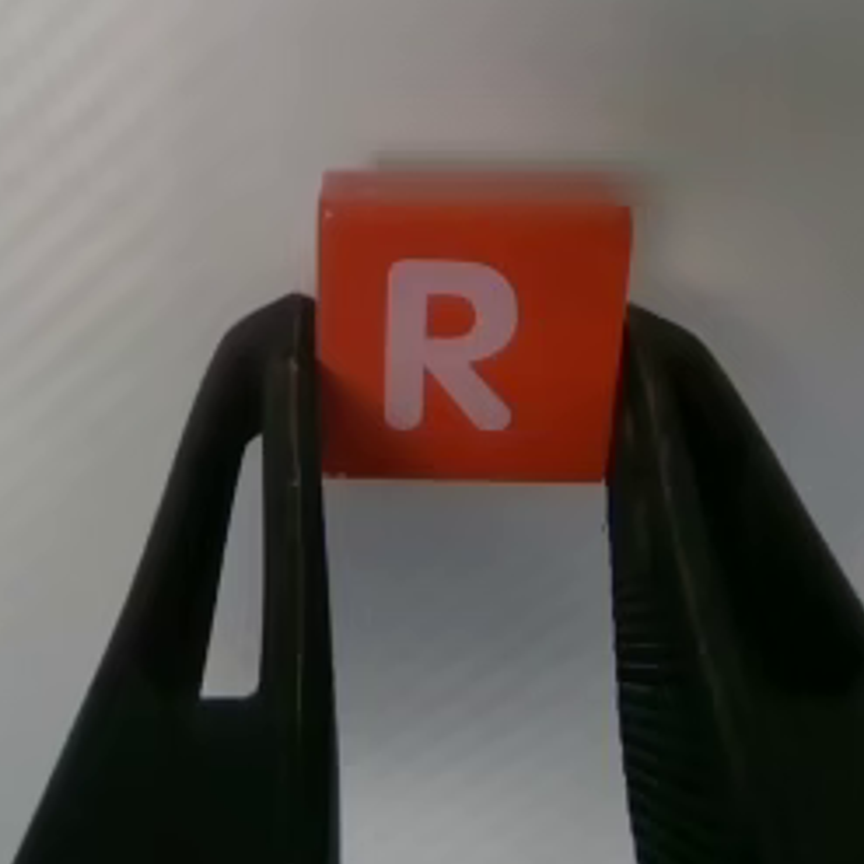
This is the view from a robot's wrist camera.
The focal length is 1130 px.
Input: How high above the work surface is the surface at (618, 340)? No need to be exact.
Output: 27 millimeters
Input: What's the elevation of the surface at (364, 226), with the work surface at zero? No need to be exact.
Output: 25 millimeters
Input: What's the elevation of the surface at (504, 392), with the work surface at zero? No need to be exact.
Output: 27 millimeters
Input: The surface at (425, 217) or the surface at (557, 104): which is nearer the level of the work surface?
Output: the surface at (557, 104)
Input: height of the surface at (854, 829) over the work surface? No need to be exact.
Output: 77 millimeters
